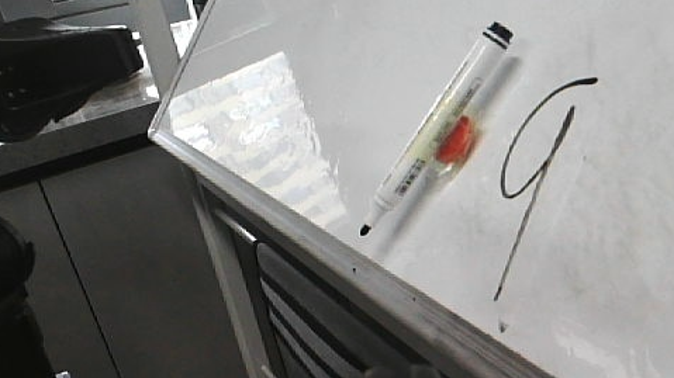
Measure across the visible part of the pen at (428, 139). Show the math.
True span: about 14.5 cm
Endpoints: (365, 235), (504, 26)
Span in pixels = sqrt((504 - 365)^2 + (235 - 26)^2) = 251 px
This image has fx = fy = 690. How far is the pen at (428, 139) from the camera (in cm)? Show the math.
Depth = focal length * true span / span in pixels = 690 * 14.5 / 251 = 39.9 cm
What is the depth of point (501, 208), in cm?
34.7
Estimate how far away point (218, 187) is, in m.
0.632
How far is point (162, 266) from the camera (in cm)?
114.5
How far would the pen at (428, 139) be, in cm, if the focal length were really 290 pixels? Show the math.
Depth = focal length * true span / span in pixels = 290 * 14.5 / 251 = 16.8 cm
